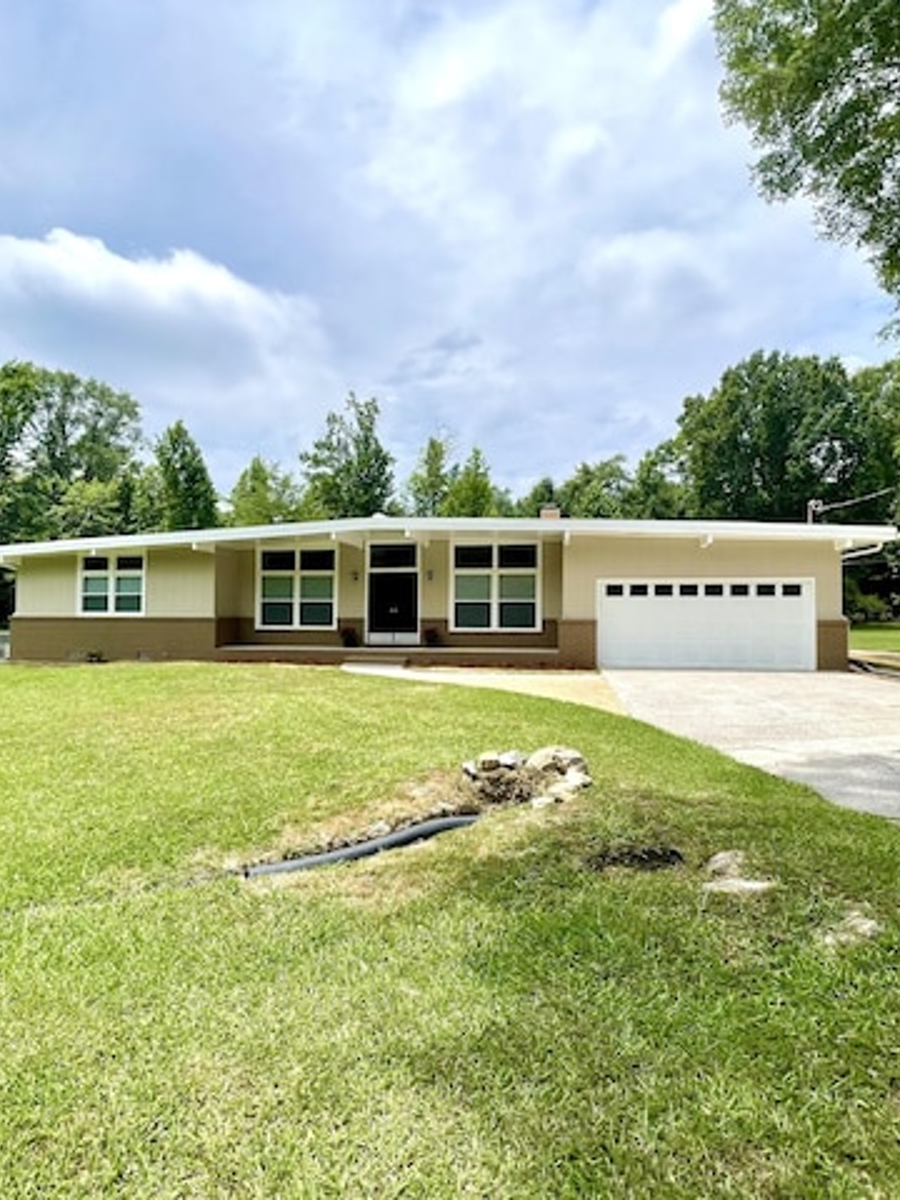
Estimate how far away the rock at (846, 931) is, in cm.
262.7
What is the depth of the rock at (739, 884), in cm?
302.3
